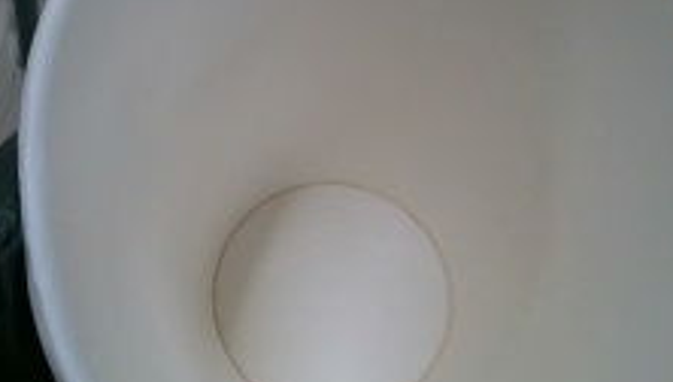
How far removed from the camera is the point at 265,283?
0.488 ft

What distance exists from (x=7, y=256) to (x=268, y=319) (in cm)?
8.2

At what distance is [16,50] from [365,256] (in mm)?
118

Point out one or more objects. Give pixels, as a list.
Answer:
- cup [371, 153]

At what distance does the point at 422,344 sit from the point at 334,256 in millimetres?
28

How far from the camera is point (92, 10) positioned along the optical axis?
7.0 cm

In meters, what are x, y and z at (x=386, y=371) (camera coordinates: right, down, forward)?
(0.010, 0.036, 0.136)

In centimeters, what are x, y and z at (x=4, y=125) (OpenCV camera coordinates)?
(-9.6, -1.9, 18.0)

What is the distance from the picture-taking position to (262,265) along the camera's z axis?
151mm

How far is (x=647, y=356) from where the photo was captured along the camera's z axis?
75 mm

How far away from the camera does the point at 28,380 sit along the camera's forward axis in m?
0.074

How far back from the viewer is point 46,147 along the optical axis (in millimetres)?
65

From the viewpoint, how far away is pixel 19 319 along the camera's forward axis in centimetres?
7.0

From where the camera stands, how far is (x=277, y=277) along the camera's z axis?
5.89 inches
